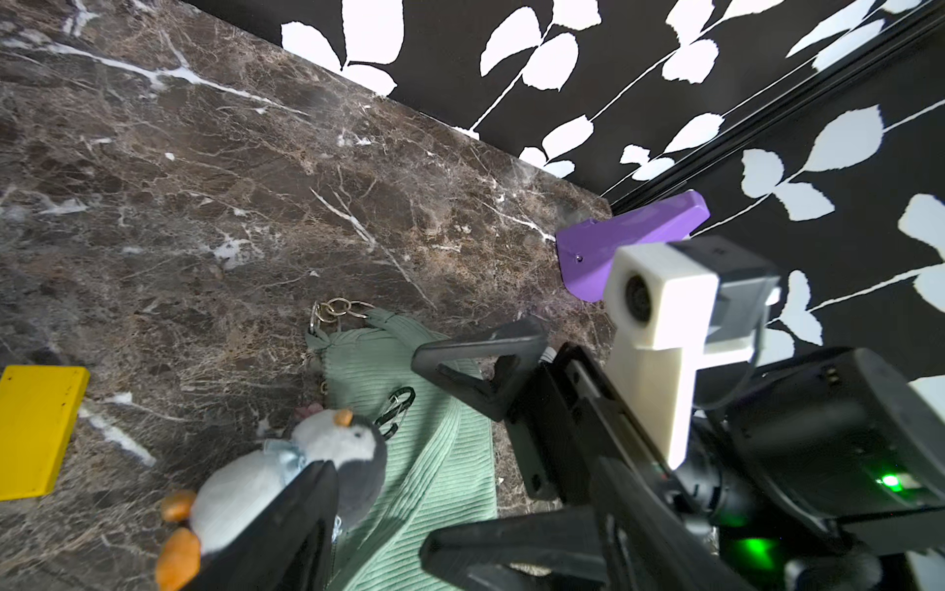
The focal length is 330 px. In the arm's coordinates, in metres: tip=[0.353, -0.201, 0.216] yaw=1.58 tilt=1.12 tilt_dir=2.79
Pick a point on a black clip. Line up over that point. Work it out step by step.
Black clip: pixel (395, 413)
Where the gripper would land: (297, 487)
Error right in the picture ≈ 0.057 m
Error up in the picture ≈ 0.048 m
Picture right, in the arm's axes = (cos(yaw), sin(yaw)) = (cos(1.58), sin(1.58)) = (-0.009, 1.000)
Picture up, in the arm's axes = (-sin(yaw), cos(yaw)) = (-1.000, -0.009)
Move = error right × picture right + error up × picture up = 0.057 × (-0.009, 1.000) + 0.048 × (-1.000, -0.009) = (-0.049, 0.057) m
New position = tip + move = (0.353, -0.201) + (-0.049, 0.057) = (0.304, -0.144) m
Length of the move = √((-0.049)² + 0.057²) = 0.075 m
Lined up before moving (within 0.02 m)? 0.075 ≥ 0.02, so no
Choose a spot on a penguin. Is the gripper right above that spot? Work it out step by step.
Penguin: pixel (339, 438)
Where the gripper would land: (297, 487)
Error right in the picture ≈ 0.000 m
Error up in the picture ≈ 0.022 m
Picture right, in the arm's axes = (cos(yaw), sin(yaw)) = (cos(1.58), sin(1.58)) = (-0.009, 1.000)
Picture up, in the arm's axes = (-sin(yaw), cos(yaw)) = (-1.000, -0.009)
Move = error right × picture right + error up × picture up = 0.000 × (-0.009, 1.000) + 0.022 × (-1.000, -0.009) = (-0.022, 0.000) m
New position = tip + move = (0.353, -0.201) + (-0.022, 0.000) = (0.331, -0.201) m
Length of the move = √((-0.022)² + 0.000²) = 0.022 m
Lined up (within 0.02 m)? 0.022 ≥ 0.02, so no
